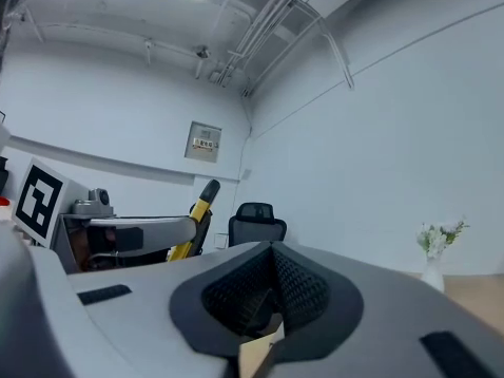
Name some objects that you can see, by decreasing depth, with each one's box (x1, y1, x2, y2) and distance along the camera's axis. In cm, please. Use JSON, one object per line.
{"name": "metal electrical box", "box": [185, 121, 221, 163], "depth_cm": 221.2}
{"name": "black office chair", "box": [229, 203, 287, 247], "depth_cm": 136.2}

